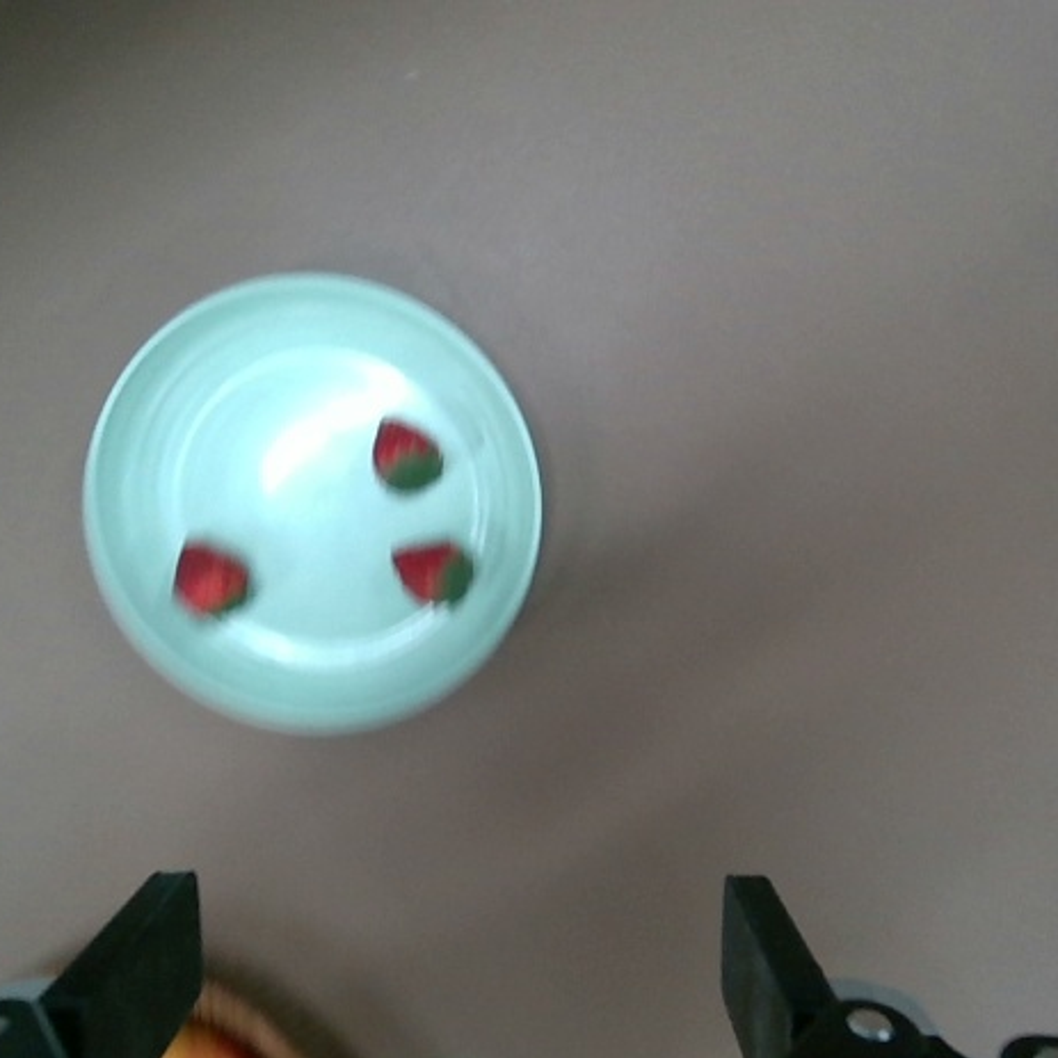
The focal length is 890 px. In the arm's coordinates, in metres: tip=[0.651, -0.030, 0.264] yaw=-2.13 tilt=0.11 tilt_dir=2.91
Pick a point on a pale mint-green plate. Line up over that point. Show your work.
Pale mint-green plate: at (236, 428)
Going straight down, the gripper lands at: (479, 589)
Offset right in the image ~ -0.107 m
Offset up in the image ~ 0.077 m
Image right, in the arm's axes = (cos(yaw), sin(yaw)) = (cos(-2.13), sin(-2.13)) = (-0.531, -0.848)
Image up, in the arm's axes = (-sin(yaw), cos(yaw)) = (0.848, -0.531)
Move = offset right * image right + offset up * image up = -0.107 * (-0.531, -0.848) + 0.077 * (0.848, -0.531) = (0.122, 0.050) m
Goal = tip + move = (0.651, -0.030) + (0.122, 0.050) = (0.773, 0.020) m
Length of the move = sqrt(0.122**2 + 0.050**2) = 0.132 m
Lined up before the move (within 0.02 m)? 0.132 >= 0.02, so no
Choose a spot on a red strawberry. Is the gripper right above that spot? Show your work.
Red strawberry: at (435, 572)
Going straight down, the gripper lands at: (479, 589)
Offset right in the image ~ -0.020 m
Offset up in the image ~ 0.012 m
Image right, in the arm's axes = (cos(yaw), sin(yaw)) = (cos(-2.13), sin(-2.13)) = (-0.531, -0.848)
Image up, in the arm's axes = (-sin(yaw), cos(yaw)) = (0.848, -0.531)
Move = offset right * image right + offset up * image up = -0.020 * (-0.531, -0.848) + 0.012 * (0.848, -0.531) = (0.021, 0.011) m
Goal = tip + move = (0.651, -0.030) + (0.021, 0.011) = (0.672, -0.019) m
Length of the move = sqrt(0.021**2 + 0.011**2) = 0.024 m
Lined up (within 0.02 m)? 0.024 >= 0.02, so no
